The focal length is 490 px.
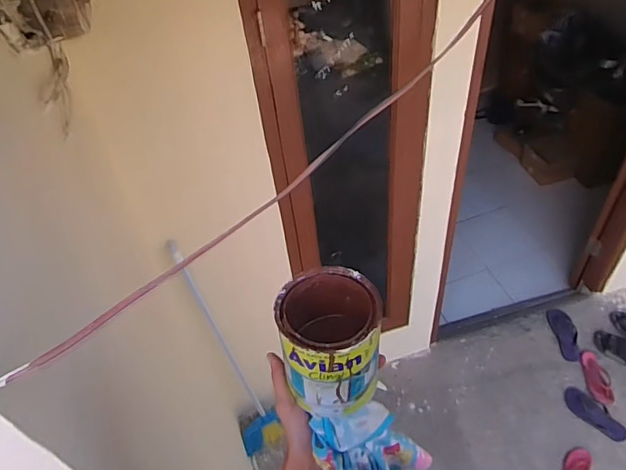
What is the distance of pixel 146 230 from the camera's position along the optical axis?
1340mm

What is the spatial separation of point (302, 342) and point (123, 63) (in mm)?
863

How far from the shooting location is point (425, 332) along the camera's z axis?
234.7 centimetres

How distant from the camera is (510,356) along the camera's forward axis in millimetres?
2366

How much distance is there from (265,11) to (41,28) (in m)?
0.494

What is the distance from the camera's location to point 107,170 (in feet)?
3.894

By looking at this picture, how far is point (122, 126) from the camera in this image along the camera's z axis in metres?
1.135

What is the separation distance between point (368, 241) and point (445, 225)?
0.720 metres

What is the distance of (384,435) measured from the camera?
0.542m

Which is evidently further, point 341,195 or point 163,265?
point 341,195

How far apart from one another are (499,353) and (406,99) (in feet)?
5.035

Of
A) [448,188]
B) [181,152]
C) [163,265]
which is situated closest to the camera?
[181,152]

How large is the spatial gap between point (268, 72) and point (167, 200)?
45.2 centimetres

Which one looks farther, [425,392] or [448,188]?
[425,392]

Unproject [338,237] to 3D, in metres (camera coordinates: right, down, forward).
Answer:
(0.131, 0.015, 2.520)

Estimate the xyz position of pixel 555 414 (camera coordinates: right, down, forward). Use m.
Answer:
(1.078, 0.797, 2.172)

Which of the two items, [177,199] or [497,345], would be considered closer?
[177,199]

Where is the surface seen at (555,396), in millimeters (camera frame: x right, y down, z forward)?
(1098, 729, 2213)

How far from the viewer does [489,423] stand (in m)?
2.202

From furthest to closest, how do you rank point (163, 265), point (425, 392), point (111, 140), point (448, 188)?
point (425, 392)
point (448, 188)
point (163, 265)
point (111, 140)

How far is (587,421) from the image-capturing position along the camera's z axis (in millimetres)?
2101

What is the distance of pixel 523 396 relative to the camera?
7.379 ft

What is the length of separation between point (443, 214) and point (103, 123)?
1.139 meters
